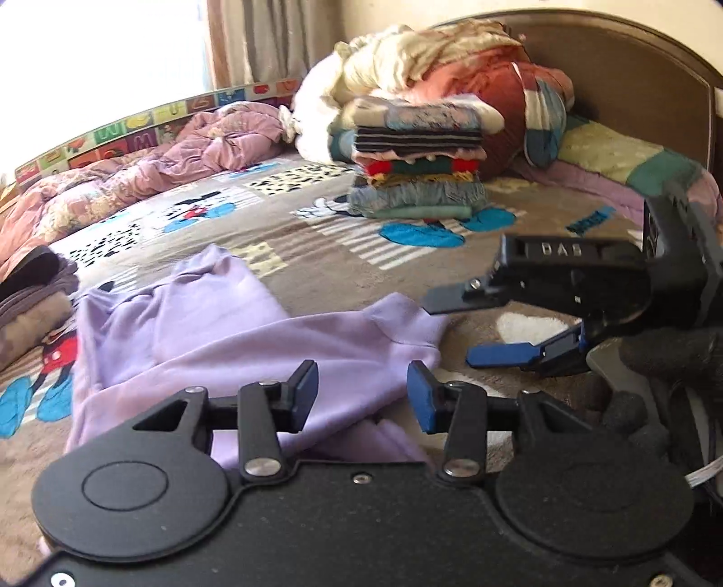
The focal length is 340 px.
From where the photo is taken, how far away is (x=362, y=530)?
4.5 centimetres

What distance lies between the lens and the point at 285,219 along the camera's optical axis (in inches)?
23.46

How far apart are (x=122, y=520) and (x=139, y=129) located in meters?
1.893

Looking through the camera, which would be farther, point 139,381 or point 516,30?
point 516,30

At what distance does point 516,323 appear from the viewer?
0.941 feet

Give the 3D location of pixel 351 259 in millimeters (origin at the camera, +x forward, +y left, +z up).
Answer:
(431, 14, 40)

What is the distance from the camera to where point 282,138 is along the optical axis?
142.9 centimetres

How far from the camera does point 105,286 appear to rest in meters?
0.452

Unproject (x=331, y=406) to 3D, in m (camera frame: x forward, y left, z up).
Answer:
(0.190, 0.018, -0.068)

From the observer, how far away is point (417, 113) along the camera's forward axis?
439 mm

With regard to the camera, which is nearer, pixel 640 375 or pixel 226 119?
pixel 640 375

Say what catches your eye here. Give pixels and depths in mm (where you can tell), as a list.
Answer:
- cartoon blanket (316,270): 416 mm
- purple sweatshirt (217,334)

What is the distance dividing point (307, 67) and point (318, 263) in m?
1.770

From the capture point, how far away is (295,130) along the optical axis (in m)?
1.336

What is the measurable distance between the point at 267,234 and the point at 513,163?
603mm

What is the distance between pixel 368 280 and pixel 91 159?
1744mm

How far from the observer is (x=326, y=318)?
0.890ft

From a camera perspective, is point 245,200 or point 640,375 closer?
point 640,375
